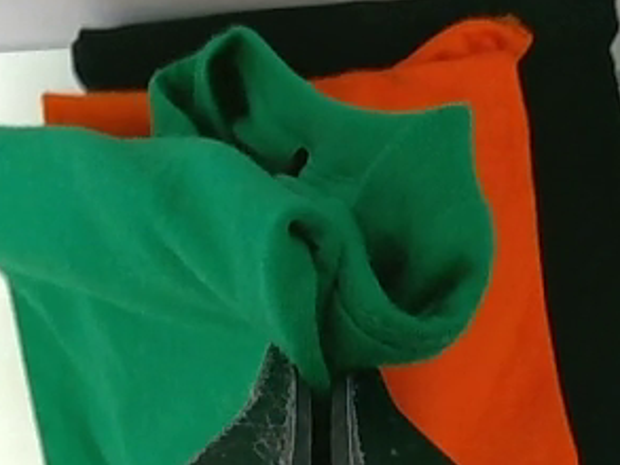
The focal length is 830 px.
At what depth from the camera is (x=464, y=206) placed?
0.129 m

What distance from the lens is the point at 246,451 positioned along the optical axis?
94mm

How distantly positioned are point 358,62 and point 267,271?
0.916 feet

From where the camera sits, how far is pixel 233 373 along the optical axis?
0.527 feet

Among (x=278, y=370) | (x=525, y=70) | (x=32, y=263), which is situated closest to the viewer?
(x=278, y=370)

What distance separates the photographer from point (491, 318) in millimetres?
356

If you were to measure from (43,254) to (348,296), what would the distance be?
0.079 m

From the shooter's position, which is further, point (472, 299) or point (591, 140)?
point (591, 140)

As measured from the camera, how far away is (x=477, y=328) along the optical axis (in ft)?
1.161

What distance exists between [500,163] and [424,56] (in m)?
0.061

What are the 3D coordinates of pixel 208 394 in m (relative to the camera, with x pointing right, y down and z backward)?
(-0.021, 0.033, -0.169)

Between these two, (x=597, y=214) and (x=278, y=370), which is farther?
(x=597, y=214)

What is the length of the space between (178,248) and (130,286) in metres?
0.022

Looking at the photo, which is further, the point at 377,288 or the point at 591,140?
the point at 591,140

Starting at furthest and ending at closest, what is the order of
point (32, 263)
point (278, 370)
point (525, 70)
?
point (525, 70) > point (32, 263) > point (278, 370)

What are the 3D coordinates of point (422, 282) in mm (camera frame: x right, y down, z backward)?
(18, 8, -129)

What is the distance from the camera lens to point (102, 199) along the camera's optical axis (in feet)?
0.528

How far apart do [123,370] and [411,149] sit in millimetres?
89

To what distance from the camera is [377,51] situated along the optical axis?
389 millimetres

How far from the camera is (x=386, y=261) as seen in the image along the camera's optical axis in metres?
0.132

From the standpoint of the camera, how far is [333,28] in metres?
0.394

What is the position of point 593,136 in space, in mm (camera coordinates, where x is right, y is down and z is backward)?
(133, -45, -383)

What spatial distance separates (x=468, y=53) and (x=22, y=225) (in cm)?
24.9
